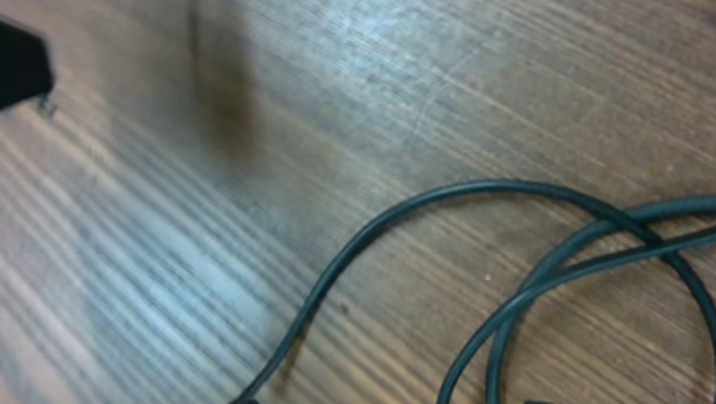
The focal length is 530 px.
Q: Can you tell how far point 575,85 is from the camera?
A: 5.6 inches
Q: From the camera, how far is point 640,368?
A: 5.3 inches
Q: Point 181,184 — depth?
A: 7.9 inches
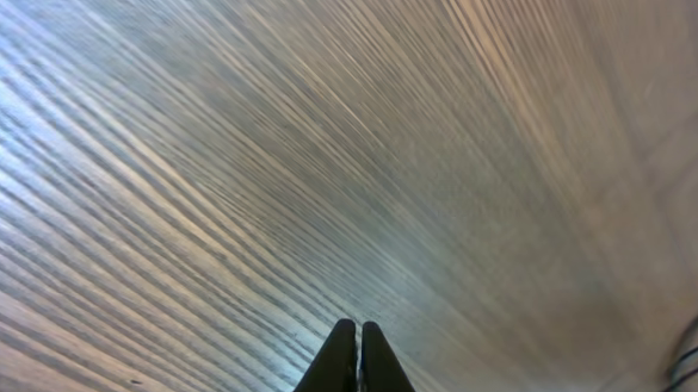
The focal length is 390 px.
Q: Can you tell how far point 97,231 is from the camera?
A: 5.9 inches
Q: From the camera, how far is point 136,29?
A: 5.1 inches
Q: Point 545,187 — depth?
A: 7.9 inches
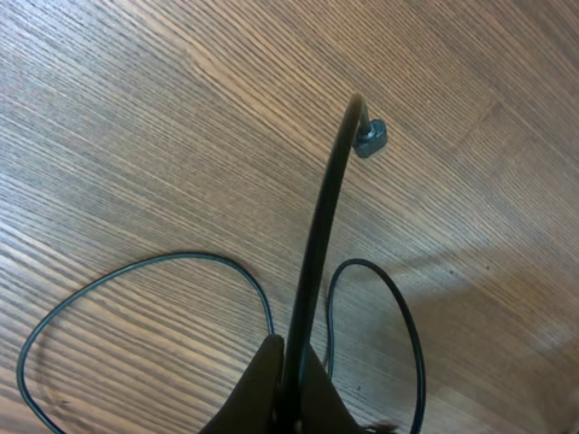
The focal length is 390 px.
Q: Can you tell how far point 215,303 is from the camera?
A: 9.7 inches
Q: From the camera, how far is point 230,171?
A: 8.7 inches
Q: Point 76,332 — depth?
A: 9.1 inches
